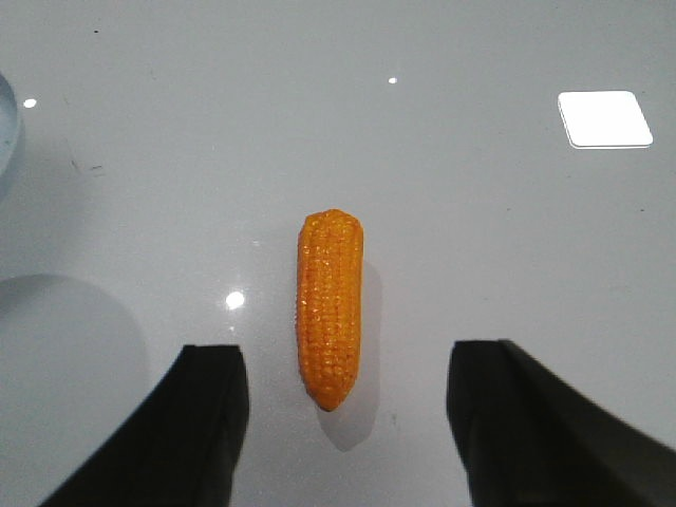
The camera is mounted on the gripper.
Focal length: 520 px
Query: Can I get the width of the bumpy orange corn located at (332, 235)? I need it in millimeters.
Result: 39 mm
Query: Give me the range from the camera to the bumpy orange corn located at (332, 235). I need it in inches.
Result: 14 in
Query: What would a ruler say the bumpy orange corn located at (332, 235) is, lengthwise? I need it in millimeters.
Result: 132 mm
